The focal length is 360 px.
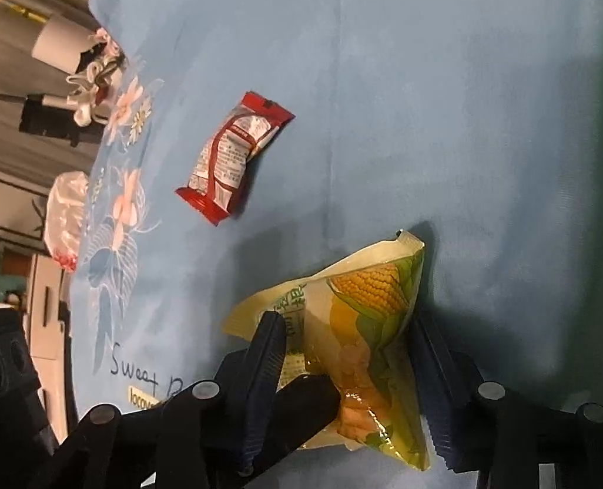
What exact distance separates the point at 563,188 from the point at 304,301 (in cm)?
9.2

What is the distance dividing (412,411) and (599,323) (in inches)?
2.50

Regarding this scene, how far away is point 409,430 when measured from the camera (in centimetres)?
10.0

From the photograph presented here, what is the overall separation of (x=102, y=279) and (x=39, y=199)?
224.4 cm

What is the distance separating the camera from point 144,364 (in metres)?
0.249

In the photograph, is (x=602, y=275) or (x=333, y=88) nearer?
(x=602, y=275)

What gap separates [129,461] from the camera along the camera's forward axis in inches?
2.58

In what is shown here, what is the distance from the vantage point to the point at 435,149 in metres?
0.126

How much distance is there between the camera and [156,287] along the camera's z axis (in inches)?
10.16

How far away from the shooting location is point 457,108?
123 mm

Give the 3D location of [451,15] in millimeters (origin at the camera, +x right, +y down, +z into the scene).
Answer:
(66, -105, 132)

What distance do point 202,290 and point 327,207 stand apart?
10.0 cm

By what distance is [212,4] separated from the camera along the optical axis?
0.346 meters

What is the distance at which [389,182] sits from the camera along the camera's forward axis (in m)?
0.138

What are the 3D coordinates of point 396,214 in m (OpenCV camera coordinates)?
(0.036, -0.011, 0.133)

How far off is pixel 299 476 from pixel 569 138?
166 millimetres

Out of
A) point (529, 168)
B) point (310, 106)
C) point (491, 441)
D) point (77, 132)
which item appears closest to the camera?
point (491, 441)

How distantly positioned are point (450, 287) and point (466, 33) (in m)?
0.109

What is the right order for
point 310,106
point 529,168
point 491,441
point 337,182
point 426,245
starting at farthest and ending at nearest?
point 310,106, point 337,182, point 426,245, point 529,168, point 491,441

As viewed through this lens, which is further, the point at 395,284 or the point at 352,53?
the point at 352,53

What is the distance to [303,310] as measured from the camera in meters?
0.119

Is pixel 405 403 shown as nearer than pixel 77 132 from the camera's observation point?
Yes

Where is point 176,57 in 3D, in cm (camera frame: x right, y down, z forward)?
(-15.1, -21.2, 36.3)
